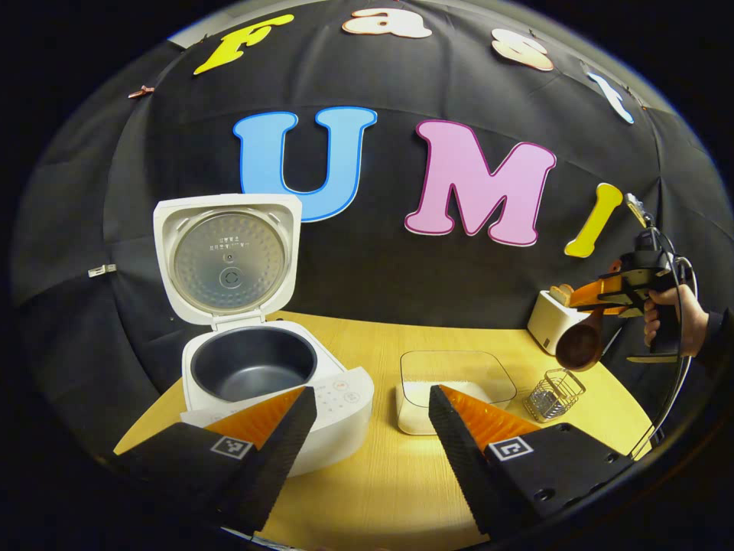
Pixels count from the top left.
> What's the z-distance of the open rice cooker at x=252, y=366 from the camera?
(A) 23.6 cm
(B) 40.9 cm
B
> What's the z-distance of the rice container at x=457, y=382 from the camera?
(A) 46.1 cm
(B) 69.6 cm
A
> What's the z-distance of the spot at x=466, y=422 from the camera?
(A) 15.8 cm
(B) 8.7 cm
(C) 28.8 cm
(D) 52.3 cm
B
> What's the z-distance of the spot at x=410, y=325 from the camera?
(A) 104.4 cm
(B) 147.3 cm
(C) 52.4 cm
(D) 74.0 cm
D
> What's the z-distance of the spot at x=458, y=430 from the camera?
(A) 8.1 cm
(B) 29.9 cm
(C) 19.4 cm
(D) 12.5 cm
A
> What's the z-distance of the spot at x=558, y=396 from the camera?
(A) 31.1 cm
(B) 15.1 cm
A
